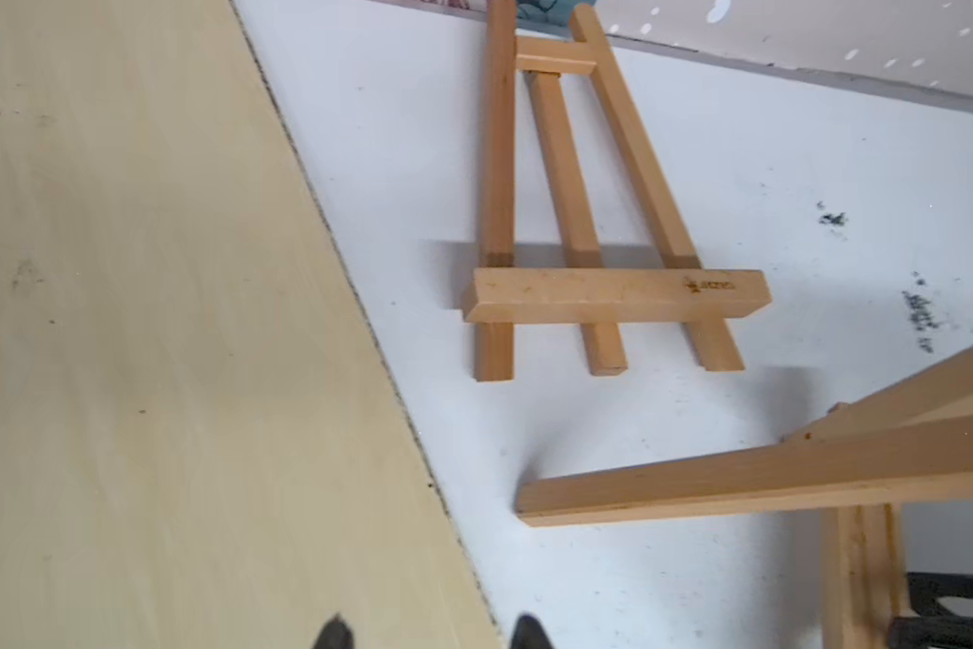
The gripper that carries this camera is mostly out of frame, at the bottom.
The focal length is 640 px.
Would the hand remain short of the easel seen at (605, 298) following a 40 cm forward move along its axis?
No.
How far is the rectangular plywood board seen at (15, 468) beyond where the jaws currently end, along the gripper axis, in centimeters?
15.1 cm.
does the gripper need to shift right to line up with the easel seen at (605, 298)
Yes.
Relative to my gripper, is the rectangular plywood board seen at (15, 468) on the left or the right?
Left.
